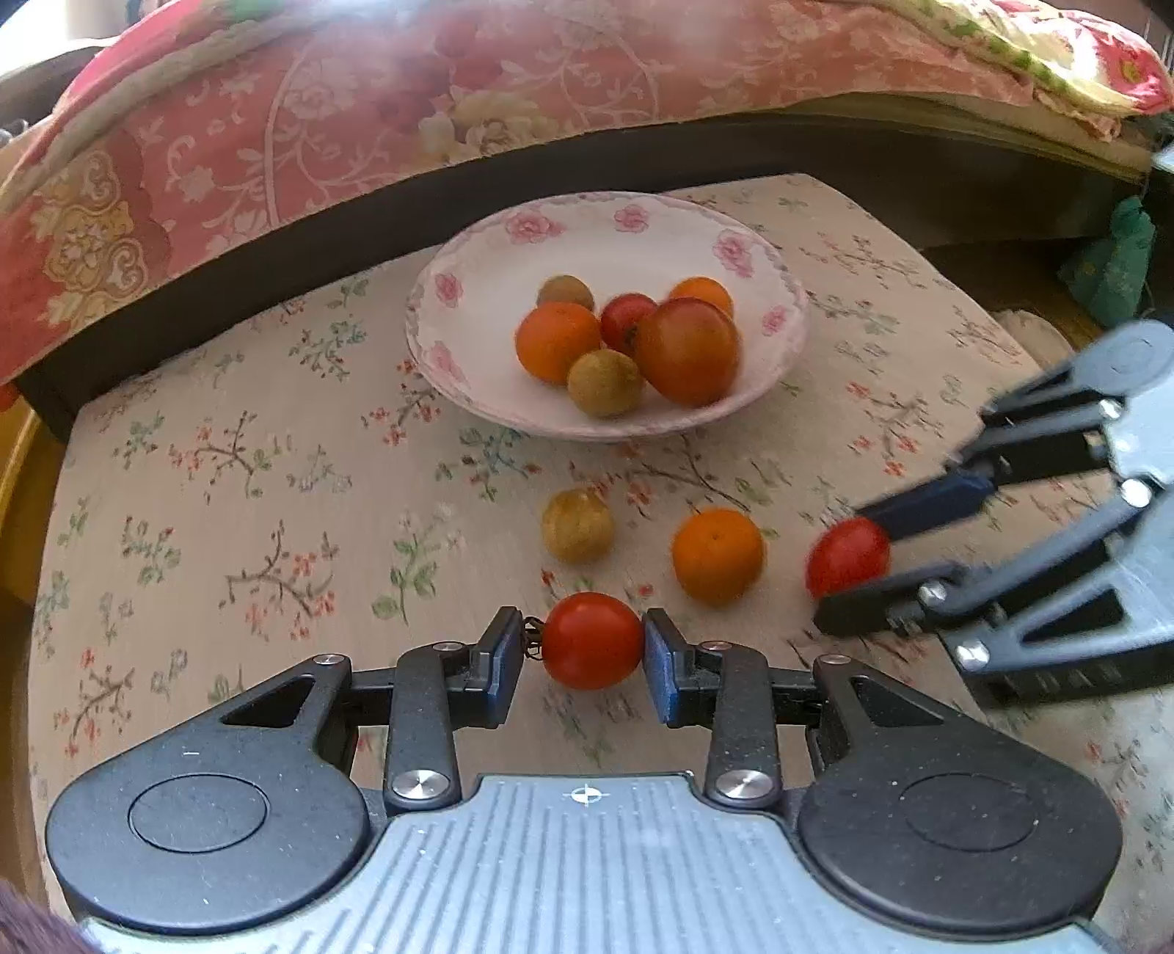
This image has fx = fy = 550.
<question>If you counted objects on each side of the photo's vertical midline, which side's count, right or left, would include the floral cloth located at 221,456?
[1] right [2] left</question>
<answer>2</answer>
<question>After turning the picture upside down, would the orange tangerine located at 717,556 end up nearer the bottom edge than the large red-orange tomato located at 687,351?
[1] yes [2] no</question>
<answer>2</answer>
<question>Which is safer from a crop that removes the top part of the photo, the brown longan or the large red-orange tomato located at 687,351?
[1] the brown longan [2] the large red-orange tomato</question>
<answer>1</answer>
<question>If the photo were rotated a quarter turn clockwise, would the floral cloth located at 221,456 end up nearer the bottom or top?
[1] top [2] bottom</question>
<answer>1</answer>
<question>In the picture, is moving to the flowered white plate located at 764,257 from the centre a move towards or away from the right edge?
[1] away from [2] towards</question>
<answer>2</answer>
<question>If the flowered white plate located at 764,257 were dragged vertically to the bottom of the photo, would the bottom-right quarter contain it?
[1] no [2] yes</question>
<answer>2</answer>
